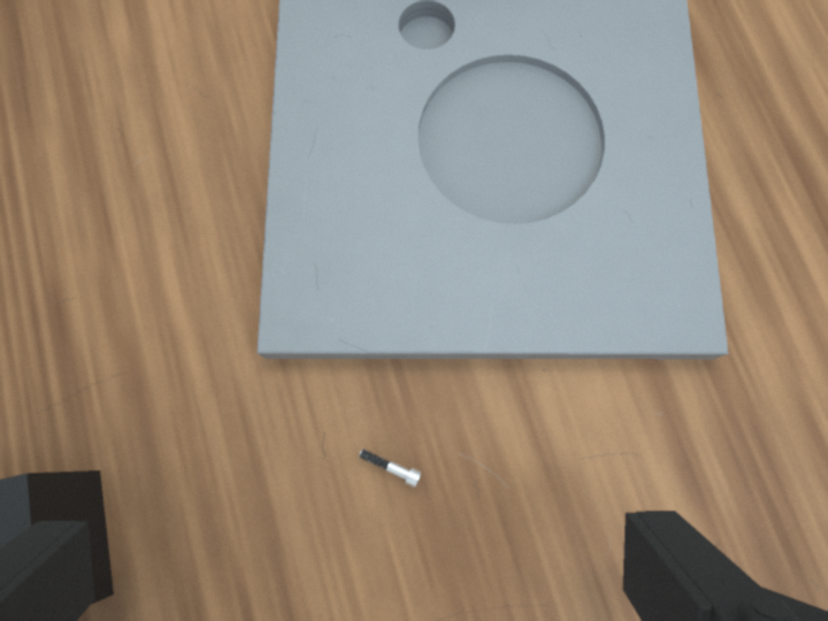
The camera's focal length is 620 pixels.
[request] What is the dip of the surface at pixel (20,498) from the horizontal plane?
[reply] 0°
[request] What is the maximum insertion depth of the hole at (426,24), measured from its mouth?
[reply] 7 millimetres
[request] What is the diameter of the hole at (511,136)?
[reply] 54 millimetres
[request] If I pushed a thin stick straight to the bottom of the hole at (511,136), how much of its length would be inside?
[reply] 3 millimetres
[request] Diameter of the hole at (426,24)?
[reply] 17 millimetres
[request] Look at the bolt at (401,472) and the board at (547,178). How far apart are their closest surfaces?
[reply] 24 millimetres
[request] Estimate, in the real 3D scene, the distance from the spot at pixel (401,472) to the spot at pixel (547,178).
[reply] 92 millimetres
